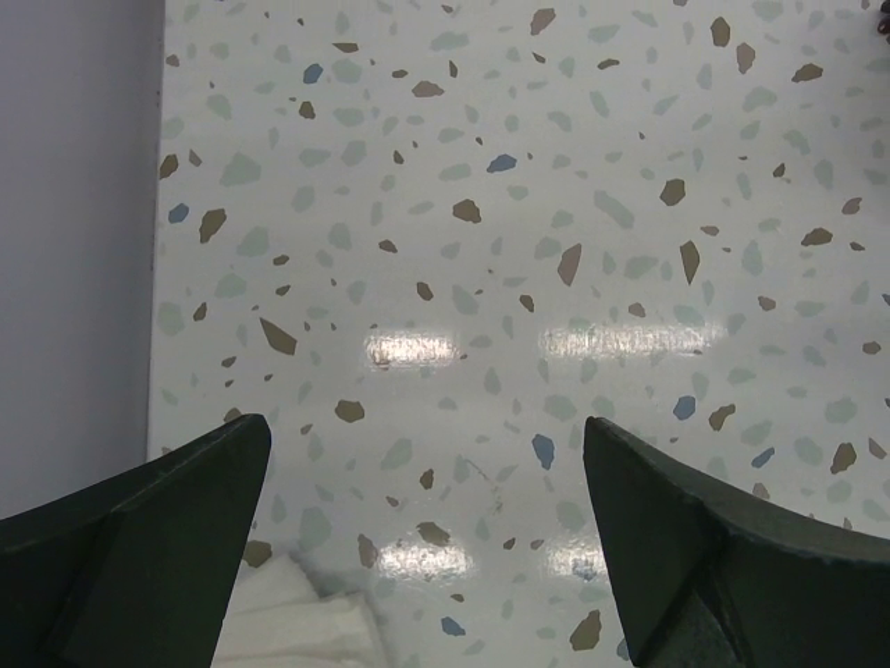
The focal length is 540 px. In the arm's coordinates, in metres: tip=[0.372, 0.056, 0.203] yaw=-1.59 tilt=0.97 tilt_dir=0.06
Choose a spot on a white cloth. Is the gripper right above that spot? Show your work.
White cloth: pixel (276, 626)
Going straight down, the gripper lands at: (468, 416)
Error right in the picture ≈ -0.108 m
Error up in the picture ≈ -0.120 m
Picture right, in the arm's axes = (cos(yaw), sin(yaw)) = (cos(-1.59), sin(-1.59)) = (-0.019, -1.000)
Picture up, in the arm's axes = (-sin(yaw), cos(yaw)) = (1.000, -0.019)
Move = error right × picture right + error up × picture up = -0.108 × (-0.019, -1.000) + (-0.120) × (1.000, -0.019) = (-0.118, 0.110) m
Target = tip + move = (0.372, 0.056) + (-0.118, 0.110) = (0.254, 0.166) m
Length of the move = √((-0.118)² + 0.110²) = 0.161 m
Lined up (within 0.02 m)? 0.161 ≥ 0.02, so no
